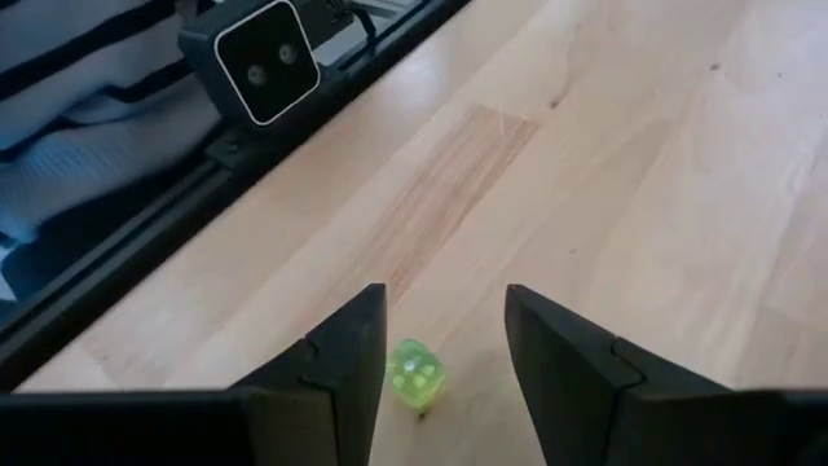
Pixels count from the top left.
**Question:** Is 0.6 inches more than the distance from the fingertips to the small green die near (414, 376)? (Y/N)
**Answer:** N

